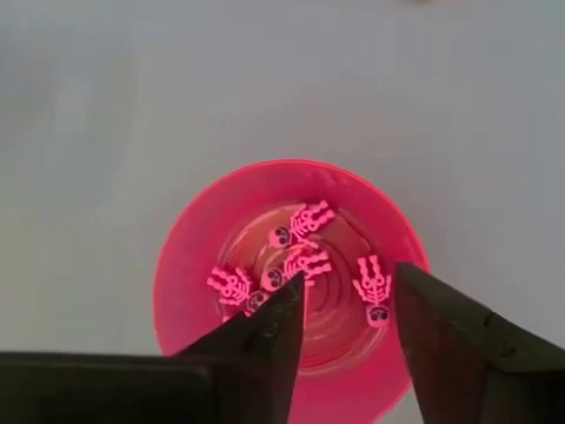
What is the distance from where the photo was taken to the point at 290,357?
79mm

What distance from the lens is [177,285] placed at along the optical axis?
0.573 ft

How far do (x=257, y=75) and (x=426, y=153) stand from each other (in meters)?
0.100

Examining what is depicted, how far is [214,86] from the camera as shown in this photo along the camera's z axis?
212 mm

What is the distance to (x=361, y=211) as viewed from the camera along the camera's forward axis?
0.576ft

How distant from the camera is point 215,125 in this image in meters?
0.212

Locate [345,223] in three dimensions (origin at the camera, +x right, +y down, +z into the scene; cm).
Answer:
(3.2, 0.6, 19.1)

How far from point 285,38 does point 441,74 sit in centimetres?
8.5

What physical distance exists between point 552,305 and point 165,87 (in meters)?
0.235

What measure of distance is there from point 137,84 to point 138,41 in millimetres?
24

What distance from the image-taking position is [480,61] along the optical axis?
190 mm

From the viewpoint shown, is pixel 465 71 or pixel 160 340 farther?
pixel 465 71

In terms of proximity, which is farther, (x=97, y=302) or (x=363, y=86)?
(x=97, y=302)

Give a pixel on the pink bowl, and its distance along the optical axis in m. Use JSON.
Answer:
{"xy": [247, 251], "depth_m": 0.200}

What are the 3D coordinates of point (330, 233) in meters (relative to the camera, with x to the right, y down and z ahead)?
(0.024, 0.011, 0.192)

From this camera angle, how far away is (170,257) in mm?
168

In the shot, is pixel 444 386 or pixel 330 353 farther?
pixel 330 353

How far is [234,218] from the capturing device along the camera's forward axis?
0.191 meters
